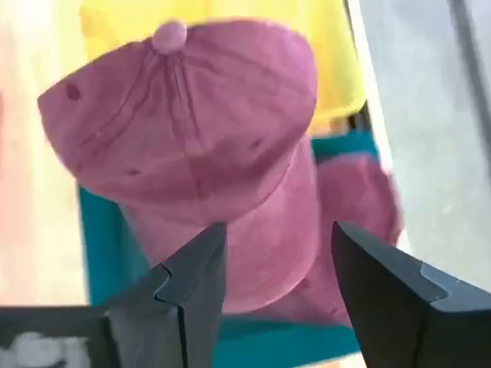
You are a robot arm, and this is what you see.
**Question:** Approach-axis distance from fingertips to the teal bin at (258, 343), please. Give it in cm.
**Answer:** 13.5 cm.

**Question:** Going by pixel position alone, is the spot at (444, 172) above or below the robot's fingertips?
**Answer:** Above.

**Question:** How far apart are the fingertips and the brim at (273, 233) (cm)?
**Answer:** 12.3 cm.

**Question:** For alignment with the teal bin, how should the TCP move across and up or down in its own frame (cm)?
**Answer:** 0.8 cm left; 18.5 cm down.

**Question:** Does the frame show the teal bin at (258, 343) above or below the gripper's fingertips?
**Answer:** Below.

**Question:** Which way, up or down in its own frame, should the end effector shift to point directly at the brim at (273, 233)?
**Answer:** Down.

